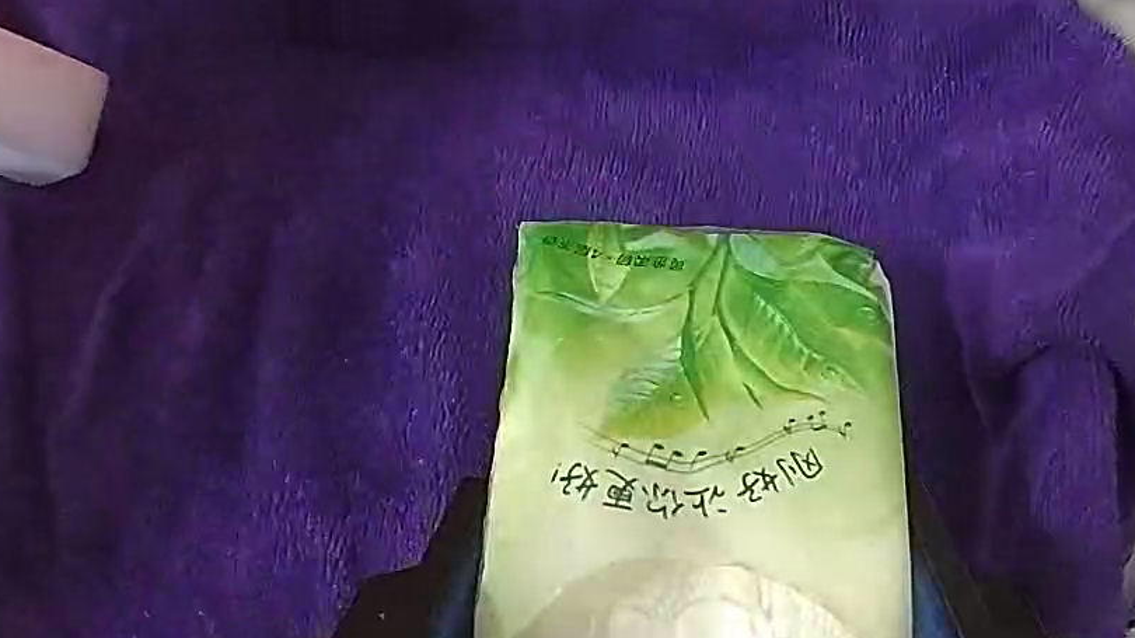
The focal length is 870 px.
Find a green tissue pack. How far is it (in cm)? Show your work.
Location: (698, 492)
Endpoints: (487, 503), (910, 525)
Apparent size = √((910 − 487)² + (525 − 503)²) = 424 px
True size ≈ 4.8 cm
Depth = focal length × true size ÷ apparent size = 870 × 4.8 ÷ 424 = 9.8 cm
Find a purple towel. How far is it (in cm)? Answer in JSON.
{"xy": [257, 310], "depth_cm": 17.6}
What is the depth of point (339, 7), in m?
0.20
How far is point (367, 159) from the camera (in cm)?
19.2
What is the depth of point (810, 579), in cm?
8.9
